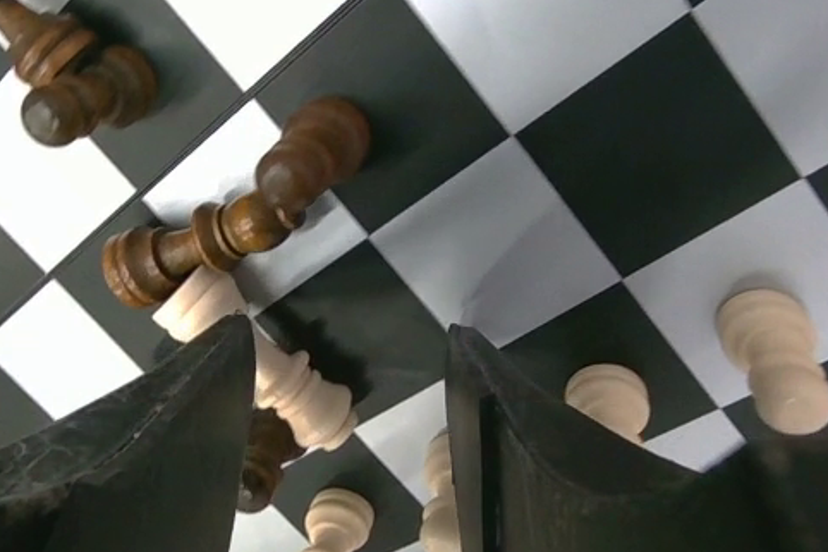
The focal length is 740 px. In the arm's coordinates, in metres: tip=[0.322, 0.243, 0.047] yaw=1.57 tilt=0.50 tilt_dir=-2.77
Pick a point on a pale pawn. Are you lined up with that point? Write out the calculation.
Pale pawn: at (765, 327)
Going straight down, the gripper lands at: (358, 312)
Error right in the picture: about 0.077 m
Error up in the picture: about 0.011 m (as if seen from straight overhead; perspective puts the point's pixel below the landing spot)
Picture right, in the arm's axes = (cos(yaw), sin(yaw)) = (cos(1.57), sin(1.57)) = (0.001, 1.000)
Picture up, in the arm's axes = (-sin(yaw), cos(yaw)) = (-1.000, 0.001)
Move = error right * picture right + error up * picture up = 0.077 * (0.001, 1.000) + 0.011 * (-1.000, 0.001) = (-0.011, 0.077) m
Goal = tip + move = (0.322, 0.243) + (-0.011, 0.077) = (0.311, 0.320) m
Distance to move = sqrt((-0.011)^2 + 0.077^2) = 0.078 m
Lined up (within 0.02 m)? 0.078 >= 0.02, so no
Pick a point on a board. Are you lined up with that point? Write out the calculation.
Board: at (663, 40)
Going straight down, the gripper lands at: (358, 312)
Error right in the picture: about 0.054 m
Error up in the picture: about 0.058 m
Picture right, in the arm's axes = (cos(yaw), sin(yaw)) = (cos(1.57), sin(1.57)) = (0.001, 1.000)
Picture up, in the arm's axes = (-sin(yaw), cos(yaw)) = (-1.000, 0.001)
Move = error right * picture right + error up * picture up = 0.054 * (0.001, 1.000) + 0.058 * (-1.000, 0.001) = (-0.058, 0.054) m
Goal = tip + move = (0.322, 0.243) + (-0.058, 0.054) = (0.264, 0.297) m
Distance to move = sqrt((-0.058)^2 + 0.054^2) = 0.079 m
Lined up (within 0.02 m)? 0.079 >= 0.02, so no
